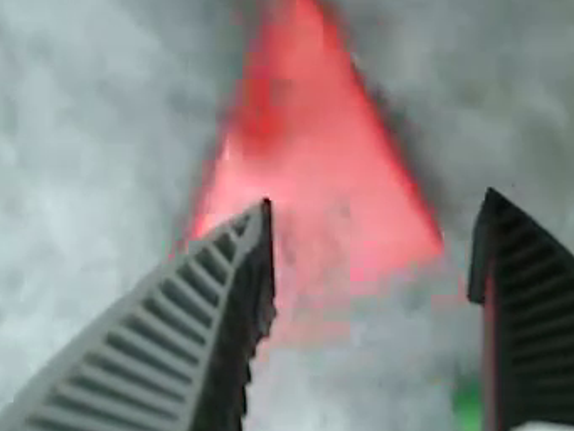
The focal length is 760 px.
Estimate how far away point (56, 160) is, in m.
0.130
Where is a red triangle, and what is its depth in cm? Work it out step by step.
Location: (308, 160)
Edges: (195, 203), (379, 114)
Size in pixels = √((379 - 195)² + (203 - 114)²) = 204 px
Physical size ≈ 3.8 cm
Distance = focal length × physical size / size in pixels = 760 × 3.8 / 204 = 14.2 cm
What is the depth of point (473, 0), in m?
0.115
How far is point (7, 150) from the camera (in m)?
0.128
